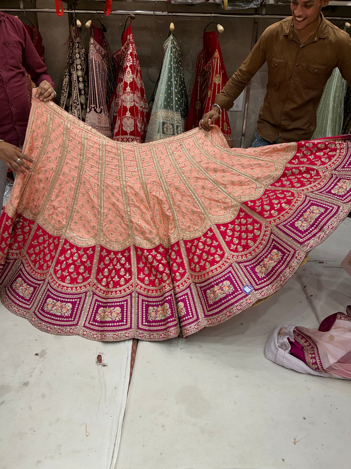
Between the black and gold garment at (75, 78) and the maroon embroidered lehenga at (128, 95), how far is it?
A: 0.22 metres
B: 0.05 metres
C: 0.10 metres
D: 0.45 metres
D
